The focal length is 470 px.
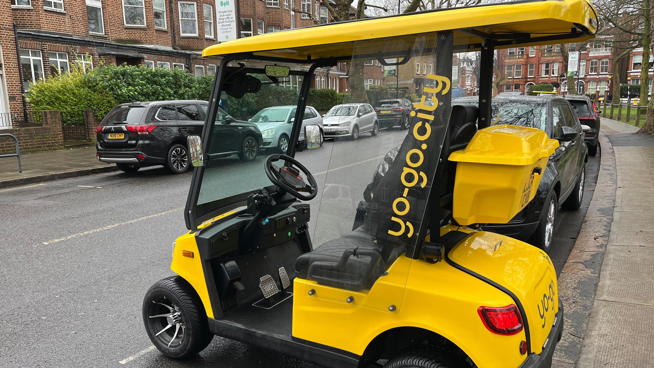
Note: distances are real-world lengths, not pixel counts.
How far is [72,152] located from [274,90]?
14305 millimetres

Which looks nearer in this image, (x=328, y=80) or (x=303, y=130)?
(x=303, y=130)

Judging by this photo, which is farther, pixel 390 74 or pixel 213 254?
pixel 213 254

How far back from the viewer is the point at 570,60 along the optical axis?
30688 millimetres

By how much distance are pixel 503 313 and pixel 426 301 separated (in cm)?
33

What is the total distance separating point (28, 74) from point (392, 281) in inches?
858

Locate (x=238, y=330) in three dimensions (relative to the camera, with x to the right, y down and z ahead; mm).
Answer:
(-553, 908, 2951)

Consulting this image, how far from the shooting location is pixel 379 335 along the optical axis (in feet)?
7.77

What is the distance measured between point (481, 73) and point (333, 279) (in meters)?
1.55

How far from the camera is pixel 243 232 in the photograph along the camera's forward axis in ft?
10.8

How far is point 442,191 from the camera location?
241 cm

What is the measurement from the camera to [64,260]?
552 cm

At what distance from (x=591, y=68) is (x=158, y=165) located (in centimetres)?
8107

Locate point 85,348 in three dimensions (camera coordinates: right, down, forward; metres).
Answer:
(-1.82, 1.24, 3.58)

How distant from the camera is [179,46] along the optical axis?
27734 mm

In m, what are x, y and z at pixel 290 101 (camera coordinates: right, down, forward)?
(-0.29, -0.65, 3.75)

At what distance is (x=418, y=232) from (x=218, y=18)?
55.5 ft

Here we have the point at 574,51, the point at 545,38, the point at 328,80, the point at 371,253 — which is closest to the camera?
the point at 371,253

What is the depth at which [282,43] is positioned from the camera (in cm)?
256

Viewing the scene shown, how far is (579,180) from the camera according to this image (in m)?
7.47

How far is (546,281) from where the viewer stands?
260cm

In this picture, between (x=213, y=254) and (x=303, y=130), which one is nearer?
(x=213, y=254)

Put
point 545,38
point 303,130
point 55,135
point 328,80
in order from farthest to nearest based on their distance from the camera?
point 55,135 > point 328,80 > point 303,130 > point 545,38
